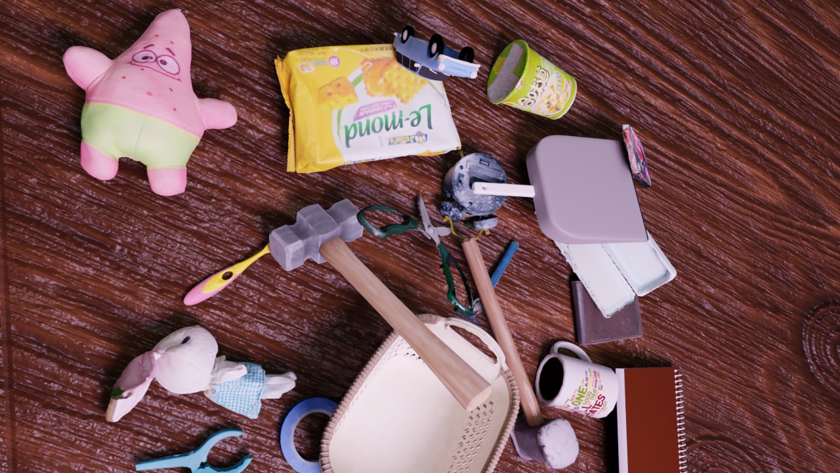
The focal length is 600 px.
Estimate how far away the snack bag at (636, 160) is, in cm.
93.9
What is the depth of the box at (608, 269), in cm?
90.3
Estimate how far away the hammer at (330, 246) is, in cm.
70.0
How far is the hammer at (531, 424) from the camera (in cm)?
82.3
